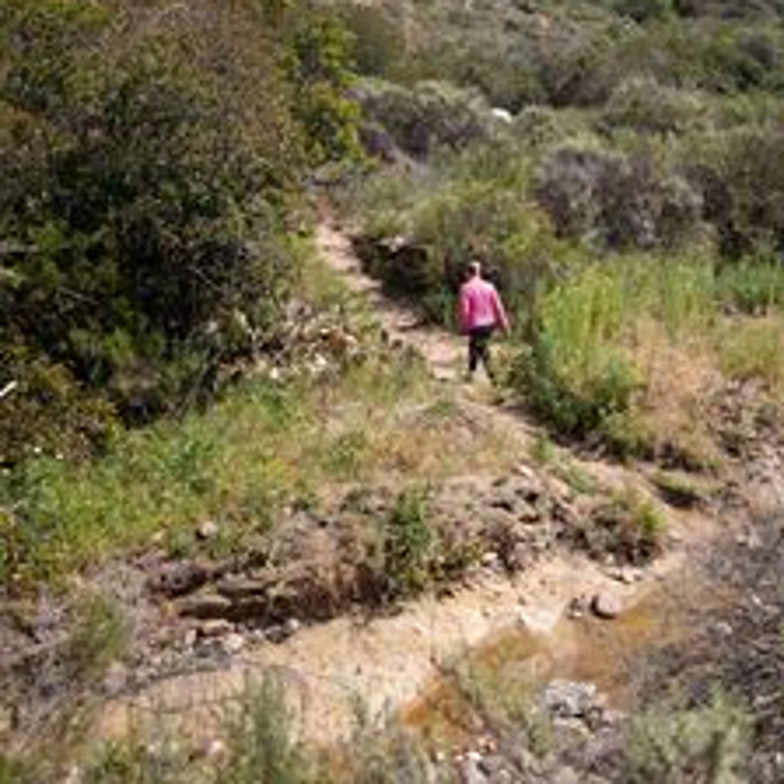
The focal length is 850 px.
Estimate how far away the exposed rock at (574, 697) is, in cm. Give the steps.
Endpoints: (543, 698), (605, 704)
Actual span ≈ 40.3 cm
Apparent span = √((605 - 543)² + (704 - 698)²) = 62 px
Distance from the camera = focal length · actual span / apparent span = 850 · 40.3 / 62 = 552.5 cm
